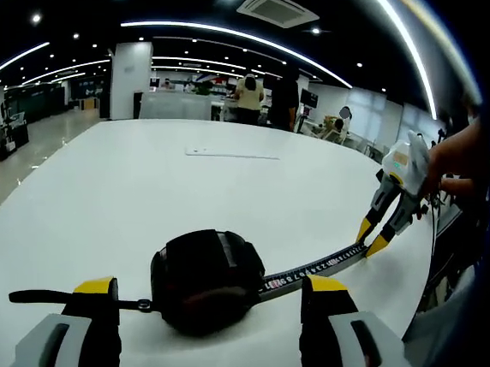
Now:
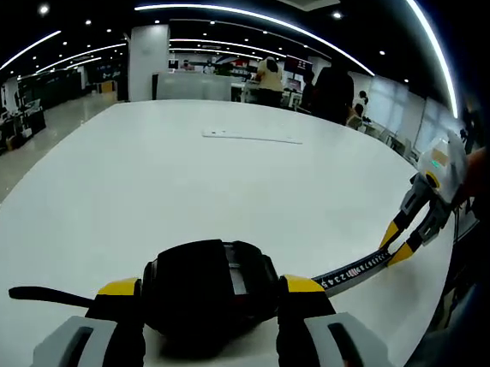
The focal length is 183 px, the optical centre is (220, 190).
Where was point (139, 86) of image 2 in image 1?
[120, 104]
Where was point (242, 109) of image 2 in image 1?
[223, 128]
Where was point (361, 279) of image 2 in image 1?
[341, 267]
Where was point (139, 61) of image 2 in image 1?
[121, 78]
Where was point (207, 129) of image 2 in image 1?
[189, 147]
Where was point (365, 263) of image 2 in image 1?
[343, 254]
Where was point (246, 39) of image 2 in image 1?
[226, 57]
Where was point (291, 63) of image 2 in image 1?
[270, 80]
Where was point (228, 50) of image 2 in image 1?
[208, 68]
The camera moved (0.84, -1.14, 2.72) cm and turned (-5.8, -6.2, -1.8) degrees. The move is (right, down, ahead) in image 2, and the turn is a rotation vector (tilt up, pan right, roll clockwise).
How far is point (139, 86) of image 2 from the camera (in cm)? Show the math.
Match in image 1: (120, 104)
Lens distortion: too large to triangulate
Depth by eye ~ 421.4 cm
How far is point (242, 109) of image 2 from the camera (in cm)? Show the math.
Match in image 1: (223, 128)
Lens distortion: too large to triangulate
Depth by eye ~ 73.1 cm
